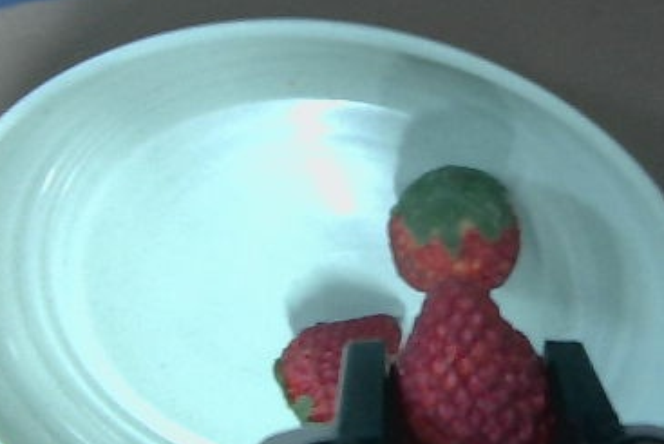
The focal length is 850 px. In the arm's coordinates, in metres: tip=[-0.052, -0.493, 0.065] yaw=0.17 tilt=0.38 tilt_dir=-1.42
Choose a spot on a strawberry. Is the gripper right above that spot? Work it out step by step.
Strawberry: pixel (451, 222)
Where the gripper would land: (467, 389)
Offset right in the image ≈ -0.002 m
Offset up in the image ≈ 0.010 m
Image right, in the arm's axes = (cos(yaw), sin(yaw)) = (cos(0.17), sin(0.17)) = (0.986, 0.169)
Image up, in the arm's axes = (-sin(yaw), cos(yaw)) = (-0.169, 0.986)
Move = offset right * image right + offset up * image up = -0.002 * (0.986, 0.169) + 0.010 * (-0.169, 0.986) = (-0.004, 0.010) m
Goal = tip + move = (-0.052, -0.493) + (-0.004, 0.010) = (-0.056, -0.483) m
Distance to move = sqrt((-0.004)^2 + 0.010^2) = 0.011 m
Lined up (within 0.02 m)? 0.011 < 0.02, so yes
